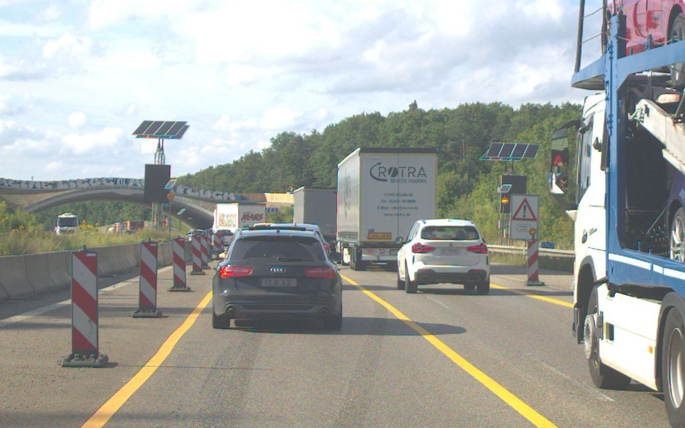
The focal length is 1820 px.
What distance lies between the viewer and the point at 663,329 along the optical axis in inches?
551

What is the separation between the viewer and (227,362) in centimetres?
1939

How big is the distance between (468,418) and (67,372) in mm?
4912

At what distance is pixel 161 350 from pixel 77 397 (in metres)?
5.48

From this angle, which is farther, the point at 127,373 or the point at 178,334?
the point at 178,334

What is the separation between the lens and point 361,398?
51.8 feet

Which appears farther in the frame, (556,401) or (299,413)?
(556,401)

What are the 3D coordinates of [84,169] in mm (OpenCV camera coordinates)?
(-2700, -457, 19058)

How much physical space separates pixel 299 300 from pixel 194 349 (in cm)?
386

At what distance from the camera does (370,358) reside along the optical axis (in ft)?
66.0

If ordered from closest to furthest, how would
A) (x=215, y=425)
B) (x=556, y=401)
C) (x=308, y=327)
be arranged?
(x=215, y=425) < (x=556, y=401) < (x=308, y=327)

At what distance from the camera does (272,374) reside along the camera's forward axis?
59.2 ft

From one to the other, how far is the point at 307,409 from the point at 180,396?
4.38 ft

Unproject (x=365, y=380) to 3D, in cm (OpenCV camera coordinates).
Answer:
(22, 161, 1764)

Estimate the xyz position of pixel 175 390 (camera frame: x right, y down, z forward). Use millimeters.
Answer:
(-1486, 1560, 16170)

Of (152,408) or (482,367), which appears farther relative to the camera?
(482,367)

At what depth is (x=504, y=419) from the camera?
14.4 m

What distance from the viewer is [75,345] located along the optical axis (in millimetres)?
21485

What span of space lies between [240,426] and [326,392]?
287cm

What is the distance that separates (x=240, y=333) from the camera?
24.4m

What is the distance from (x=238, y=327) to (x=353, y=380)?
8.20m

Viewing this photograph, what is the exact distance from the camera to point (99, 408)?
14562 millimetres

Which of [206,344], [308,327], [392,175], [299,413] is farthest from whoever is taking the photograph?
[392,175]
